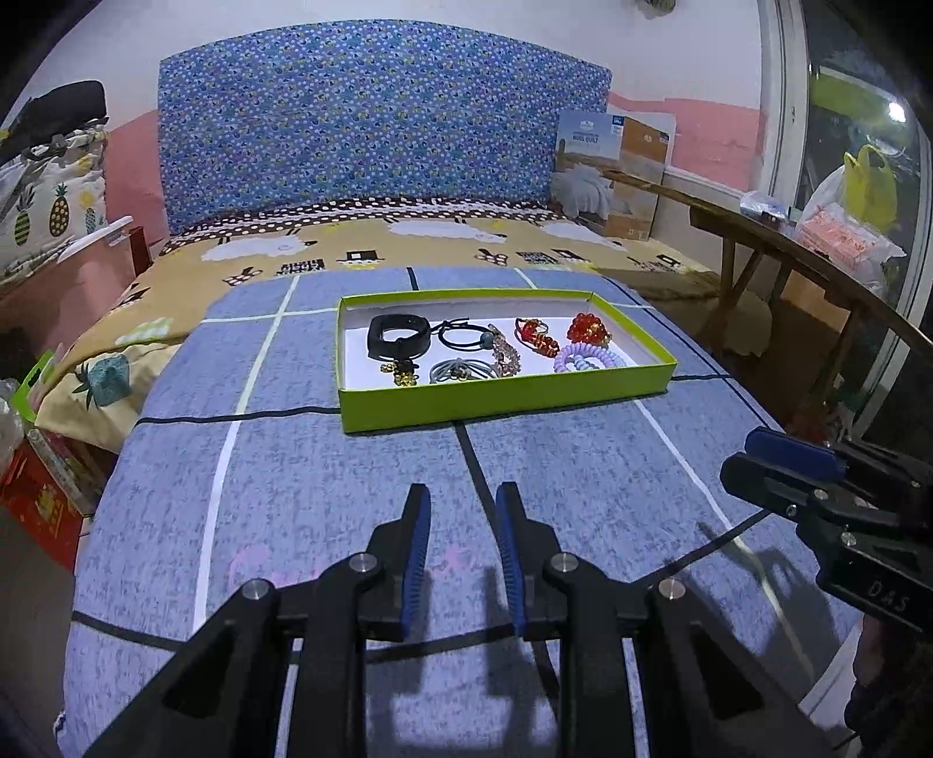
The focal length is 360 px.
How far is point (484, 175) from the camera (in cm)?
130.9
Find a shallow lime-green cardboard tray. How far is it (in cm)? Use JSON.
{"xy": [452, 401], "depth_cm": 22.4}
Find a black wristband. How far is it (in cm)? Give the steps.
Location: (403, 348)
Opposite edges: (367, 337), (430, 337)
Span in the image = 430 - 367 = 63 px
Real span: about 5.2 cm
Depth = focal length * real span / span in the image = 360 * 5.2 / 63 = 29.7 cm
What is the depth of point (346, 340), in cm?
31.1
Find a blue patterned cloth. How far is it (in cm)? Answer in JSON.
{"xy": [344, 109], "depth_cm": 95.5}
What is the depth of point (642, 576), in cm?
15.5
